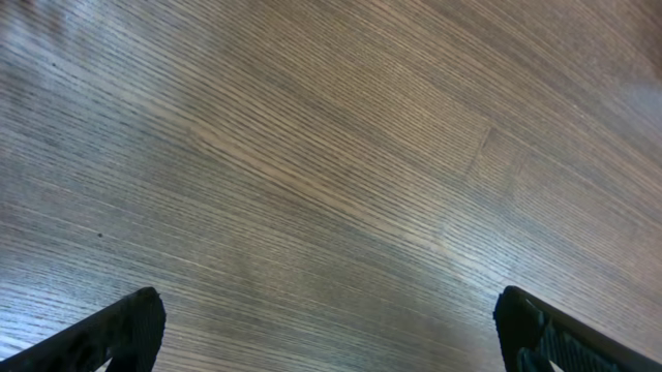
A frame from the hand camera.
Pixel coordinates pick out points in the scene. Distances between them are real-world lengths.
Distance from point x=421, y=31 to point x=307, y=196? Use a full sentence.
=> The actual distance between point x=307, y=196 and point x=421, y=31 is close to 4.9 inches.
Distance from point x=261, y=259 to point x=552, y=207? Use a full sentence.
=> The actual distance between point x=552, y=207 and point x=261, y=259 is close to 8.3 inches.
Distance from point x=528, y=20 to point x=129, y=282? Use a full sentence.
=> The actual distance between point x=129, y=282 and point x=528, y=20 is close to 11.6 inches.
Distance of point x=552, y=207 from the lens? Tell me briefly.
=> Point x=552, y=207 lies at roughly 9.7 inches from the camera.
Range to point x=421, y=31? Tell me briefly.
=> The distance from the camera to point x=421, y=31 is 8.1 inches.
Point x=307, y=196 or point x=528, y=20, which one's closer? Use a full sentence.
=> Checking point x=528, y=20 against point x=307, y=196, the one with less depth is point x=307, y=196.
